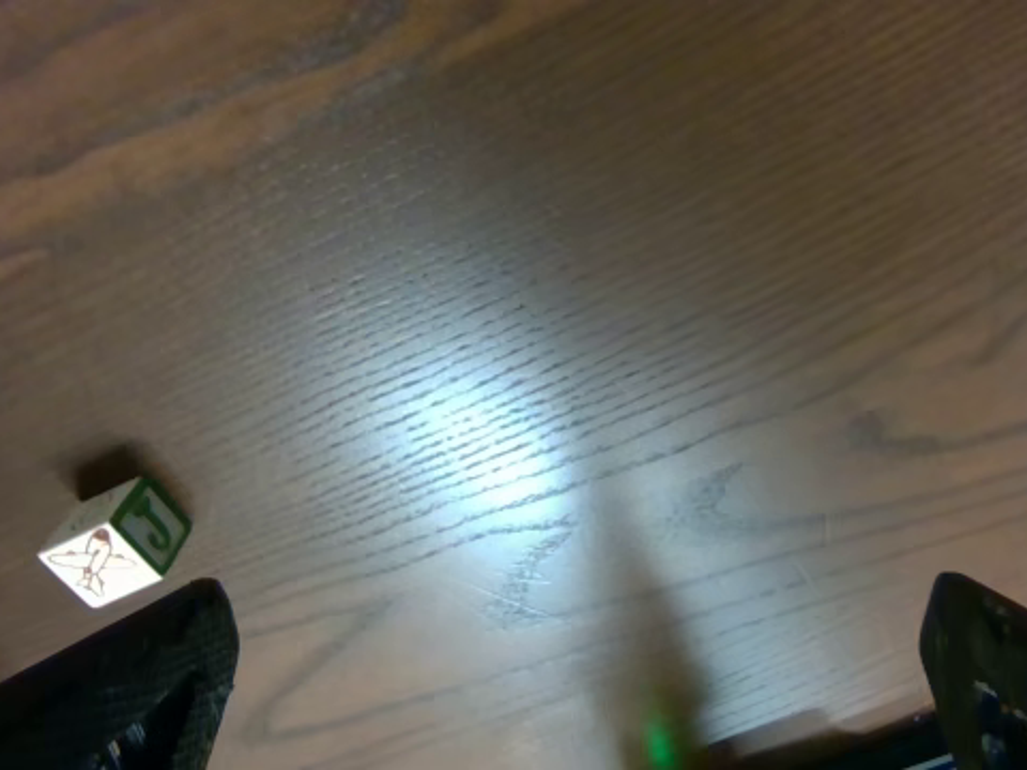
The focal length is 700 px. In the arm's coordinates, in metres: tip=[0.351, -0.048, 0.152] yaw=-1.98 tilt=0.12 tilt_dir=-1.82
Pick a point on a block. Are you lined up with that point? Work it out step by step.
Block: pixel (112, 552)
Where the gripper would land: (513, 296)
Offset right in the picture ≈ -0.144 m
Offset up in the picture ≈ -0.081 m
Picture right, in the arm's axes = (cos(yaw), sin(yaw)) = (cos(-1.98), sin(-1.98)) = (-0.398, -0.917)
Picture up, in the arm's axes = (-sin(yaw), cos(yaw)) = (0.917, -0.398)
Move = offset right × picture right + offset up × picture up = -0.144 × (-0.398, -0.917) + (-0.081) × (0.917, -0.398) = (-0.017, 0.164) m
Target = tip + move = (0.351, -0.048) + (-0.017, 0.164) = (0.334, 0.116) m
Distance to move = √((-0.017)² + 0.164²) = 0.165 m
Lined up (within 0.02 m)? 0.165 ≥ 0.02, so no
